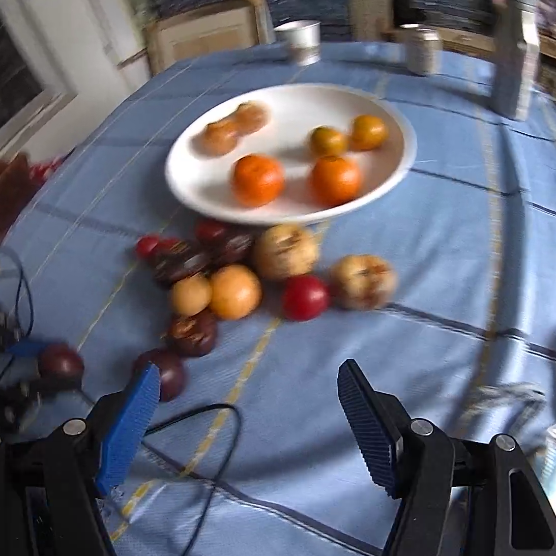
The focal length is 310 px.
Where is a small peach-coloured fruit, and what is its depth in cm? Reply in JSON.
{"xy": [235, 287], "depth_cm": 22.1}
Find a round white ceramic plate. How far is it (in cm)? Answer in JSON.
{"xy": [196, 177], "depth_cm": 32.0}
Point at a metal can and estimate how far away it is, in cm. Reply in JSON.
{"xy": [421, 41], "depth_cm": 33.5}
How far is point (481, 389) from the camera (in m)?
0.14
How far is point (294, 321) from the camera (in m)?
0.23
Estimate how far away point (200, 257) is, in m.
0.23
